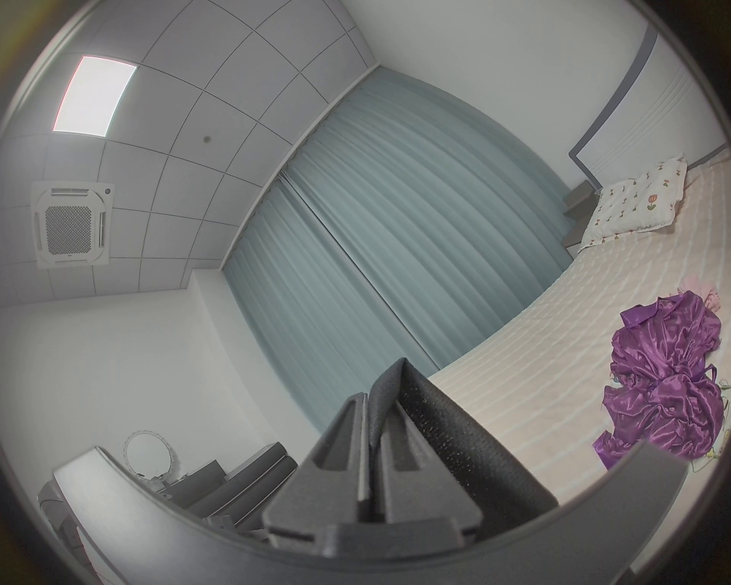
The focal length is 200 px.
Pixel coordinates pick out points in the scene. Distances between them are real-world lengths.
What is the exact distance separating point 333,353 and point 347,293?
0.61 metres

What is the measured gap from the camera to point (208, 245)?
2099mm

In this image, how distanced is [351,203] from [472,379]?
1579 mm

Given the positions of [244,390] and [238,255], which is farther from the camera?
[238,255]

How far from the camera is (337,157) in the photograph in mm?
1675

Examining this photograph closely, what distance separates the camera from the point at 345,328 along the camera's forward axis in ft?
5.81

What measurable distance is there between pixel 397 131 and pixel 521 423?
6.750 ft

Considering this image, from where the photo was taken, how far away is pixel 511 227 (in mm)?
1182

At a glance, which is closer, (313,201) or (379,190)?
(379,190)

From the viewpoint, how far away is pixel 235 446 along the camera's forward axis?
1.52m

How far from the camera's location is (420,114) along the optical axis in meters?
1.33

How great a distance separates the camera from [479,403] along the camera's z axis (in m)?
0.58

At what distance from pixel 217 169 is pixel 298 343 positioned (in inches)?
78.39

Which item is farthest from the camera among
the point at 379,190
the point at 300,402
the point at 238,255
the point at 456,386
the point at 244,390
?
the point at 238,255

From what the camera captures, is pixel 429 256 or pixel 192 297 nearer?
pixel 429 256

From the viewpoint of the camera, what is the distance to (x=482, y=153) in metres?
1.20

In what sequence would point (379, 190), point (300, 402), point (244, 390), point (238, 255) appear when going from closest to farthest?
point (379, 190), point (244, 390), point (300, 402), point (238, 255)

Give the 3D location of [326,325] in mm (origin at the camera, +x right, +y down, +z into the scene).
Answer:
(-364, 315, 1854)

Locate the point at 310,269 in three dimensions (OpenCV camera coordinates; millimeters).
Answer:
(-530, -230, 1876)

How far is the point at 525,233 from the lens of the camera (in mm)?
1145

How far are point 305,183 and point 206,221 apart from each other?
49.10 inches

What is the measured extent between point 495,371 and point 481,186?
1.30 m

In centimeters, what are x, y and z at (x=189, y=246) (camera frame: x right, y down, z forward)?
(-213.2, -56.5, 186.8)
